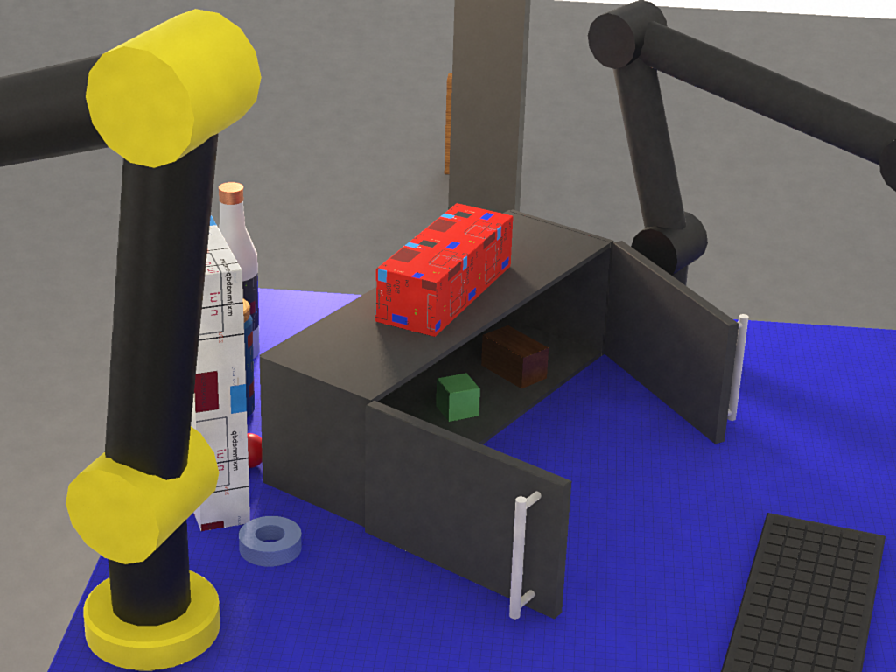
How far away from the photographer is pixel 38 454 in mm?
3603

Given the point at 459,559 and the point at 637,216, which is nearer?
the point at 459,559

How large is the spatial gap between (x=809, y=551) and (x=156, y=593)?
69.5 cm

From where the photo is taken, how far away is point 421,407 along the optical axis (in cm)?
210.1

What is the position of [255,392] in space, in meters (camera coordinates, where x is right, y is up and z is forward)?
(-0.240, -0.070, 2.135)

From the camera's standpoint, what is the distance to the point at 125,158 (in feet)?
4.606

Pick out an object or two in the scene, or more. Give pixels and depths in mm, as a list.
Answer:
- block (514,356): 2138 mm
- keyboard (806,599): 1762 mm

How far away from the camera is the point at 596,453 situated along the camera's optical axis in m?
2.031

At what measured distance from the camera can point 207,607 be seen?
1.694m

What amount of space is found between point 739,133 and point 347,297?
320.3 centimetres

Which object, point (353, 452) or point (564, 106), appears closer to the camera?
point (353, 452)

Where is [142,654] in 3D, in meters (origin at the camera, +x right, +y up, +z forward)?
(-0.293, -0.305, 1.646)

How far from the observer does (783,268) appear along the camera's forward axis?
449.8 centimetres

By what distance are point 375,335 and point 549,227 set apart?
370mm

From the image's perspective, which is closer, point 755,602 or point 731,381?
point 755,602

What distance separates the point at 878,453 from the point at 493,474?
57.3cm

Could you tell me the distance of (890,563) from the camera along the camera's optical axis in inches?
72.93

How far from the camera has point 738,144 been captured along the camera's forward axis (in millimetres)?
5256
